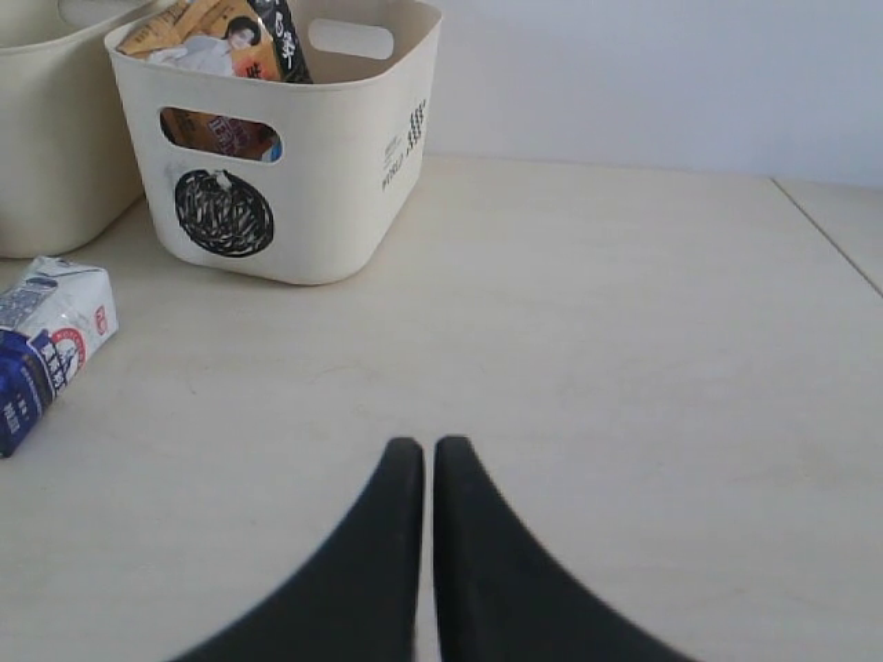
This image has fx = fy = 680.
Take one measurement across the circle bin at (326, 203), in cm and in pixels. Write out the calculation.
Actual size ~ 21.5 cm
Edge pixels: (133, 142), (424, 142)
Apparent size = 424 - 133 = 291 px
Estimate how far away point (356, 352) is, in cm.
41.3
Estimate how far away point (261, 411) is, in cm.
36.7
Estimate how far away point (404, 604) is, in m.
0.070
